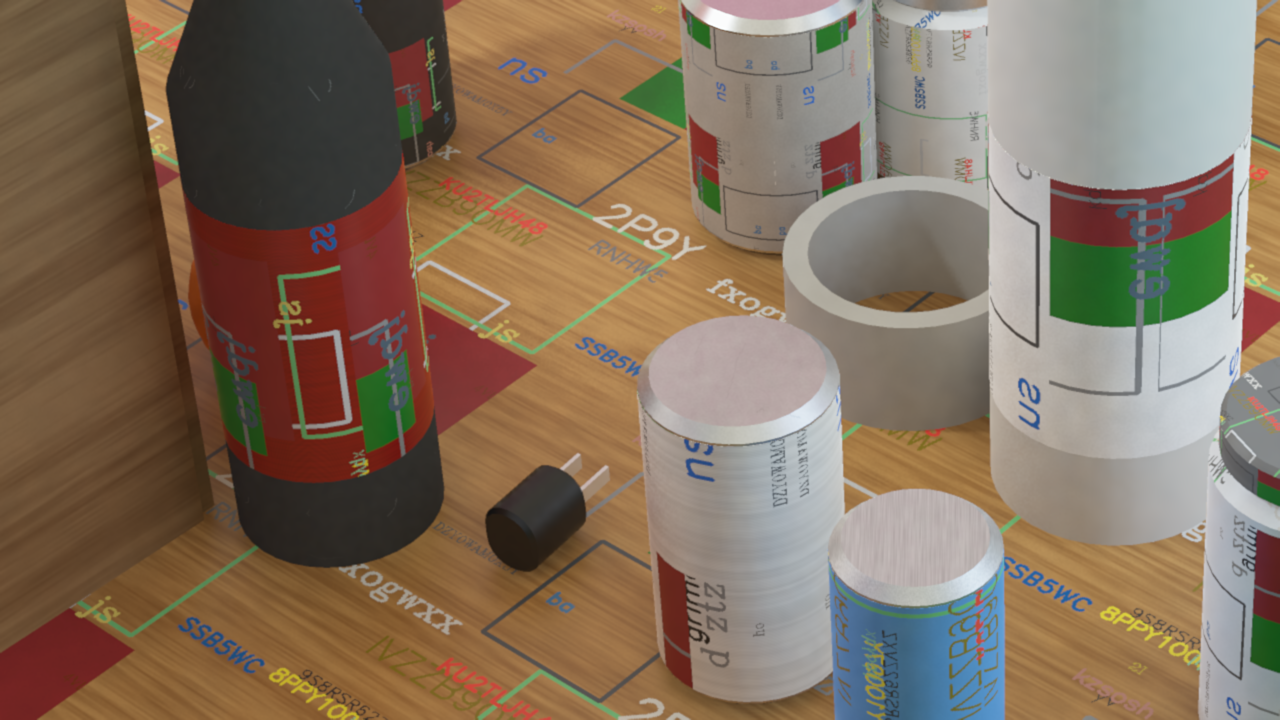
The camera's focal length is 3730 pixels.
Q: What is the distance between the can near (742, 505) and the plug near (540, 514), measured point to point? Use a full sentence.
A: Measured point to point, the can near (742, 505) and the plug near (540, 514) are 0.13 m apart.
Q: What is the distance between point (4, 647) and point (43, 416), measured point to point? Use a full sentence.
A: Measured point to point, point (4, 647) and point (43, 416) are 0.09 m apart.
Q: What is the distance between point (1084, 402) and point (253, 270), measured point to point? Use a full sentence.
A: Measured point to point, point (1084, 402) and point (253, 270) are 0.29 m apart.
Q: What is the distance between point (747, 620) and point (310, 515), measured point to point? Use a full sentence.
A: Measured point to point, point (747, 620) and point (310, 515) are 0.18 m apart.
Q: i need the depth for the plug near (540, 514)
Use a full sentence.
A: The distance between the lens and the plug near (540, 514) is 1.31 m.
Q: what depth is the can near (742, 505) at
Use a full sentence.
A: The camera sees the can near (742, 505) at a depth of 1.20 m.
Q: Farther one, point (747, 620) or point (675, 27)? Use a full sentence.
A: In terms of distance to the camera, between point (747, 620) and point (675, 27) the larger belongs to point (675, 27).
